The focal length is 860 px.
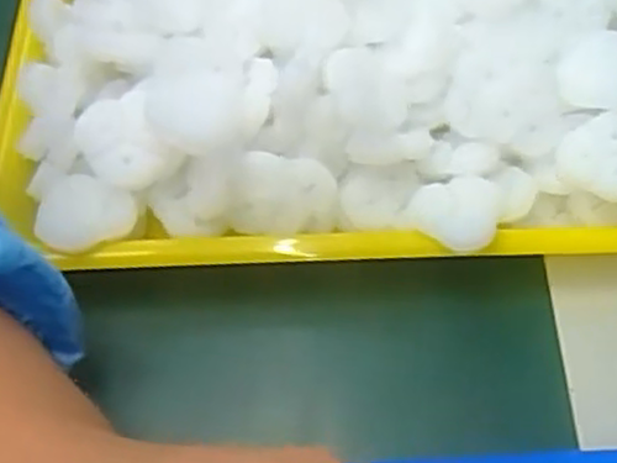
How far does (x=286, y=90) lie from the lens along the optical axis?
35.5cm

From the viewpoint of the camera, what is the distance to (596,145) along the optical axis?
1.129 feet

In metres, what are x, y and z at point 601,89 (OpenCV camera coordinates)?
(0.120, -0.058, 0.343)

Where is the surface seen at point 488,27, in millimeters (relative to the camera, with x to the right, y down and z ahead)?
(76, -85, 356)

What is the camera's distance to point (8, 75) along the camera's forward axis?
0.391 m

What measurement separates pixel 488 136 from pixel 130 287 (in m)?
0.156

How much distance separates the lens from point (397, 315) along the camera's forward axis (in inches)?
13.83

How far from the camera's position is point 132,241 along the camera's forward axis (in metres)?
0.346

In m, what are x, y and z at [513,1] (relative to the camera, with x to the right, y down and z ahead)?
(0.088, -0.097, 0.361)

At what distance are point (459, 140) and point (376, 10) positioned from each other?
6.3cm

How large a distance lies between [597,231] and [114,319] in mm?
198

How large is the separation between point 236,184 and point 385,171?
60 mm

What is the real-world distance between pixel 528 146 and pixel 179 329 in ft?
0.529

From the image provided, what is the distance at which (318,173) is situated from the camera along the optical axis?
1.154 feet

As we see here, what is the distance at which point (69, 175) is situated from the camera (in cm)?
35.8

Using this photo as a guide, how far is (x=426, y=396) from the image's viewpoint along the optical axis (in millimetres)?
367

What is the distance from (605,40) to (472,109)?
0.207 ft

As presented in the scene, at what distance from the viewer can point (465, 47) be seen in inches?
13.96
